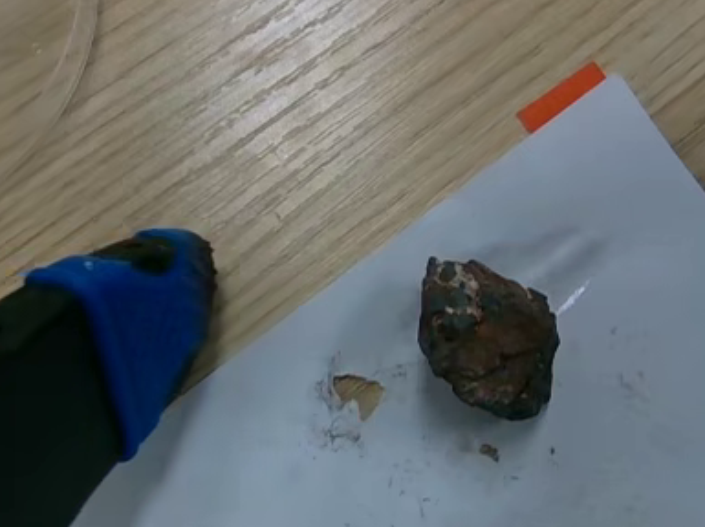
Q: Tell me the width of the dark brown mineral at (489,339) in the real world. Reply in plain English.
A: 0.021 meters wide.
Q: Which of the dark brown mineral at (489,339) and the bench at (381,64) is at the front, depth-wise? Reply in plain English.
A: The nearer one is the dark brown mineral.
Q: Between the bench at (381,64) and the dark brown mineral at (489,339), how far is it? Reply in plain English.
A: It's about 0.058 meters.
